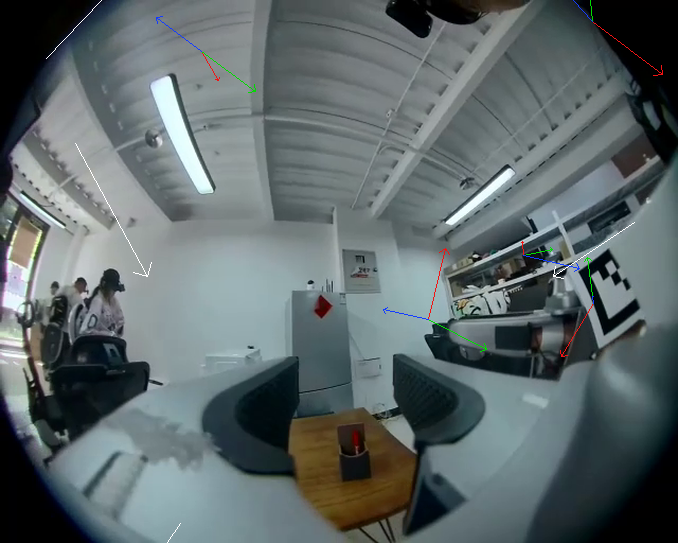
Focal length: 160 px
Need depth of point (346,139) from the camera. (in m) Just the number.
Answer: 1.29
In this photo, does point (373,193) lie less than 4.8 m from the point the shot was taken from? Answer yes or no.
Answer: Yes.
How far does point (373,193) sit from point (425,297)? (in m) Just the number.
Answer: 1.73
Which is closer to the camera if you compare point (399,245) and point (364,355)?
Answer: point (364,355)
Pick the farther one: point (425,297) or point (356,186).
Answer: point (425,297)
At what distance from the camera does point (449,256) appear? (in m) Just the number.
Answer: 2.85
